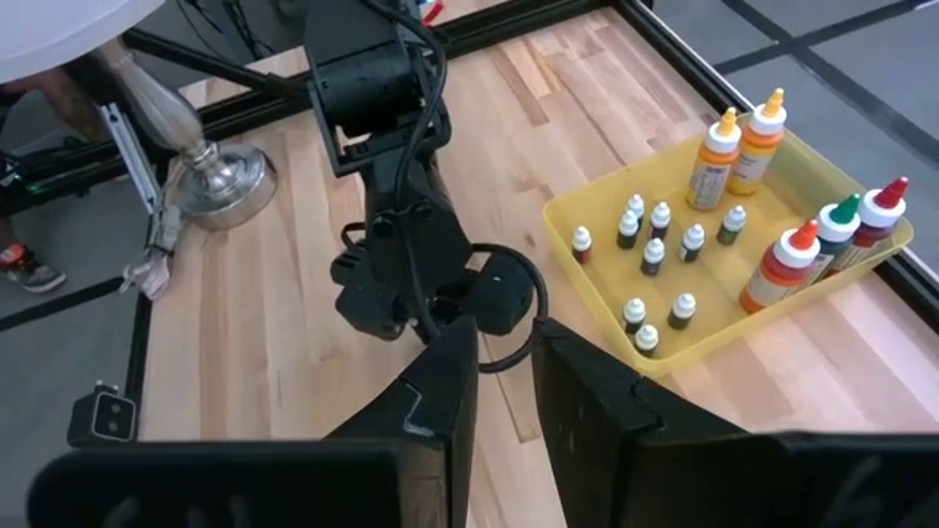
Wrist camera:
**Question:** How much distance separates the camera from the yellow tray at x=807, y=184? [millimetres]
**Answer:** Its depth is about 465 mm.

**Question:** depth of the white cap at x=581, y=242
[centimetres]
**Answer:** It's 47.0 cm away.

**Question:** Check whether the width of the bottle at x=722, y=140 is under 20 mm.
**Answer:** no

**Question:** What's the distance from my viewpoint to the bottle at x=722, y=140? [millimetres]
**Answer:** That's 432 mm.

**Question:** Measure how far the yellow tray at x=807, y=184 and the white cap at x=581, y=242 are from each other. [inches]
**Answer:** About 9.1 in, straight-line.

